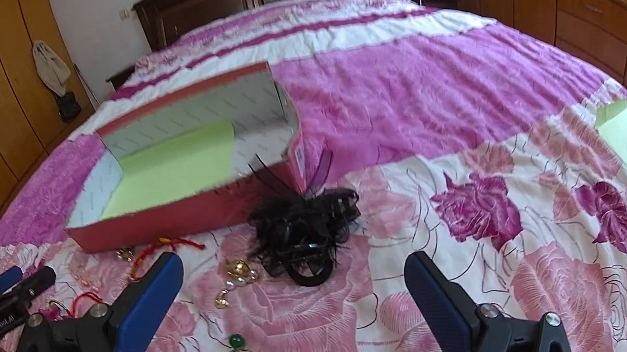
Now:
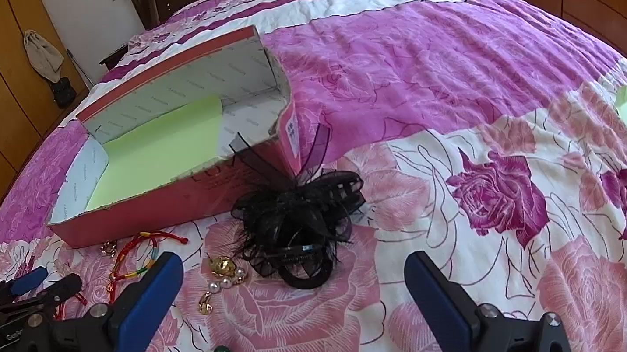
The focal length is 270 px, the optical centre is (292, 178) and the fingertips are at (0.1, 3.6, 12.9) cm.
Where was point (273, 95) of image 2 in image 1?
[281, 124]
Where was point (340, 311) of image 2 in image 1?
[340, 302]
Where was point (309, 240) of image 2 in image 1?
[314, 240]
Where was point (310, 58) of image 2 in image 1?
[314, 91]
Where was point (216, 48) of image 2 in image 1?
[232, 79]
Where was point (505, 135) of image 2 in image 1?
[486, 159]
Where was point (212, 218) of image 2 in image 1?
[227, 228]
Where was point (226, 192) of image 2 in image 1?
[241, 205]
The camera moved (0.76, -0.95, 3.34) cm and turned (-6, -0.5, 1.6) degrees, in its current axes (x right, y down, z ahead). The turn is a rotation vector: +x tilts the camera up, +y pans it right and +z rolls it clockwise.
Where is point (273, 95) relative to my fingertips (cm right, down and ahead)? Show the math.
Match in image 1: (281, 124)
Lens distortion: small
With the camera's turn undone = (281, 124) rotated by (6, 0.5, -1.6) degrees = (281, 94)
Parallax in x = 281 - 273 = 8 px, too small to triangulate
Depth by eye ≈ 29.3 cm
Right of the camera ≈ -2.1 cm
Down from the camera ≈ -9.3 cm
Offset = (right, down, depth) - fingertips = (-2.1, -9.3, 29.3) - (0.1, 3.6, 12.9) = (-2.2, -12.9, 16.4) cm
Would closing now pinch that exact spot? no
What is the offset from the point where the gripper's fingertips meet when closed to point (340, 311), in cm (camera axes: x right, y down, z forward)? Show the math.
Match in image 1: (340, 302)
Lens distortion: large, but it mostly cancels out here
With the camera's turn undone = (340, 302) rotated by (6, 0.5, -1.6) degrees = (343, 268)
Parallax in y = 268 - 311 = -43 px
Pixels from centre = 268 - 178 = 90 px
Depth = (focal length · move down - pixels from centre · move ahead) / parallax = (270 · (-0.95) - 90 · 3.34) / (-43) = (-256.5 - 300.6) / (-43) = -557.1 / (-43) = 13.0 cm
Right of the camera ≈ 2.6 cm
Down from the camera ≈ 7.1 cm
Offset = (right, down, depth) - fingertips = (2.6, 7.1, 13.0) - (0.1, 3.6, 12.9) = (2.5, 3.5, 0.1) cm
Would closing now pinch that exact spot? no
